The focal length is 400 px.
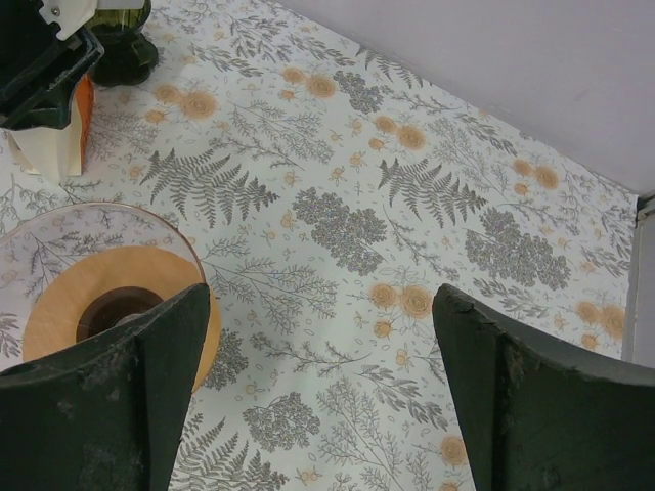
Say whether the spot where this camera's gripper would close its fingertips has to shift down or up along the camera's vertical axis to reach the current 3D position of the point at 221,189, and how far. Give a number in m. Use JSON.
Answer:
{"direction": "up", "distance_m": 0.085}

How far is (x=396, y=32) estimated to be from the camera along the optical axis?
1.917 feet

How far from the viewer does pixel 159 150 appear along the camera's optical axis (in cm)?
47.4

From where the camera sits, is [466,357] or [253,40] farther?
[253,40]

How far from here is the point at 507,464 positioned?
9.2 centimetres

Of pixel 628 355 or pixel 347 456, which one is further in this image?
pixel 628 355

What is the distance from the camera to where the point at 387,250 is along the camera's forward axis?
48.8cm

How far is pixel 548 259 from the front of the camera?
0.536m

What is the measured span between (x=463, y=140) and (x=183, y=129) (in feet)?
1.270

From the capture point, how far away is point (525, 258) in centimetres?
52.9

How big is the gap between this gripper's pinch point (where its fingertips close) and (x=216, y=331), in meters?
0.150

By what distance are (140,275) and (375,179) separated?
33.2 cm

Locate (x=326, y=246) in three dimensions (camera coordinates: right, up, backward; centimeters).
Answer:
(0.1, 0.1, -47.3)

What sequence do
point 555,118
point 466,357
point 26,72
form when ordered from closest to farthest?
point 466,357
point 26,72
point 555,118

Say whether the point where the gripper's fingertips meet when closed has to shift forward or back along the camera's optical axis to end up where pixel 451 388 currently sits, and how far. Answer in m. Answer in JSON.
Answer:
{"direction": "back", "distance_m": 0.019}

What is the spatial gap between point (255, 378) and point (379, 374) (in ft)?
0.429

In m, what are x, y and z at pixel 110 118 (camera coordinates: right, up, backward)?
(-0.259, 0.155, -0.477)

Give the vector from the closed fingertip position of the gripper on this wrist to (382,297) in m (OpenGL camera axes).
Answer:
(0.067, -0.040, -0.314)

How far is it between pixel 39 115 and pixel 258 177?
22.4 centimetres

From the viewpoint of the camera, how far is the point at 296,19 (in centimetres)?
60.6

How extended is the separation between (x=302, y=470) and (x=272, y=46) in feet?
1.777

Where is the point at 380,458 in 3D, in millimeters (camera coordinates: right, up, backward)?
(54, -211, -397)

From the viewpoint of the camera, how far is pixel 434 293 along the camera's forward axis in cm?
48.0

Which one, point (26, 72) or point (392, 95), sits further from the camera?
point (392, 95)

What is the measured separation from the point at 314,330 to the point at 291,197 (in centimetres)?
16.3

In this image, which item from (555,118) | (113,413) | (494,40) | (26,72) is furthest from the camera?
(555,118)

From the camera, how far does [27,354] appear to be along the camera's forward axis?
0.246 meters
